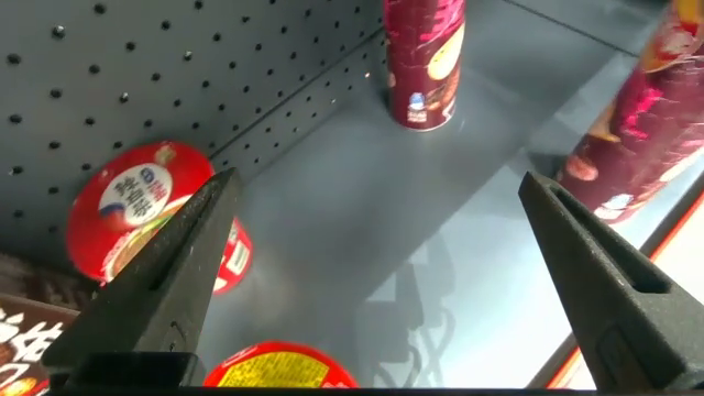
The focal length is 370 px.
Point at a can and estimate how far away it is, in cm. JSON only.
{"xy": [424, 22], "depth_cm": 25.3}
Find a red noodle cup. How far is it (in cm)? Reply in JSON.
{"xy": [275, 364], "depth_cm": 17.6}
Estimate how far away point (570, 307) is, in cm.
9.5
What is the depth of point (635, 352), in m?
0.072
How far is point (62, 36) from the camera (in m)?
0.196
